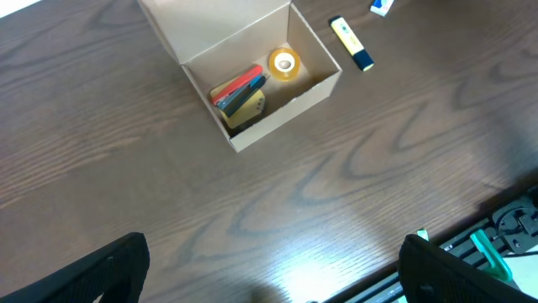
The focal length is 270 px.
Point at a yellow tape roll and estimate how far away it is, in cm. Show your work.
Pixel: (284, 60)
Edge pixels: (280, 80), (287, 48)
Size in the image = sqrt((287 - 280)**2 + (80 - 48)**2) = 33 px
True size ~ 6.0 cm
Depth = focal length * true size / size in the image = 270 * 6.0 / 33 = 49.1 cm
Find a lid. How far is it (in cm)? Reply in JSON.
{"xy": [197, 22], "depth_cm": 41.4}
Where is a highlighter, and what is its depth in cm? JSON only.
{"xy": [363, 60], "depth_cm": 48.3}
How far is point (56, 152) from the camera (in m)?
0.475
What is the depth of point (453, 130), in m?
0.475
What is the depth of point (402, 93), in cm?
48.8
